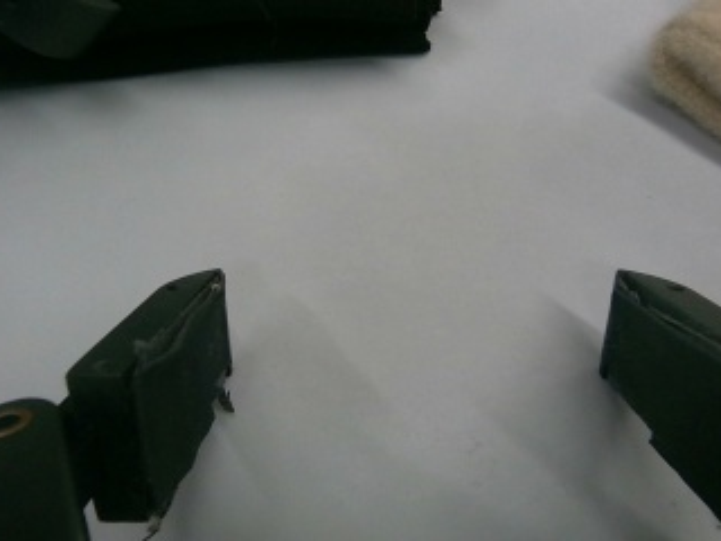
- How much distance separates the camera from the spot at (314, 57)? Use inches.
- It's about 5.9 inches away.
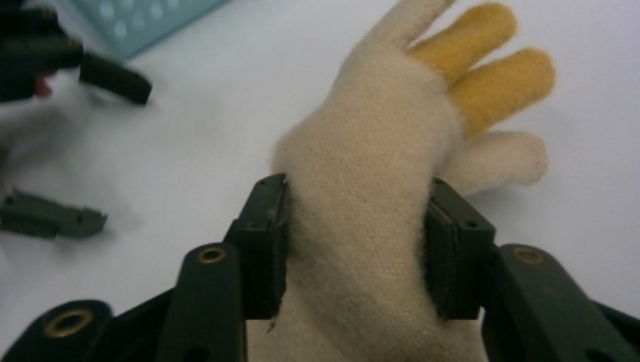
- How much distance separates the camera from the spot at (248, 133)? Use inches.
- It's about 8.1 inches away.
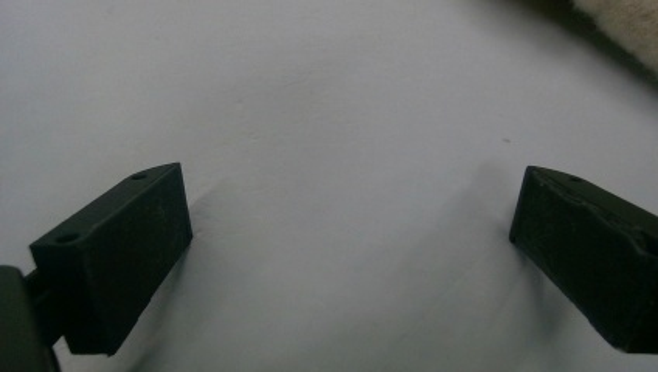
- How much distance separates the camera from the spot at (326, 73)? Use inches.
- It's about 4.8 inches away.
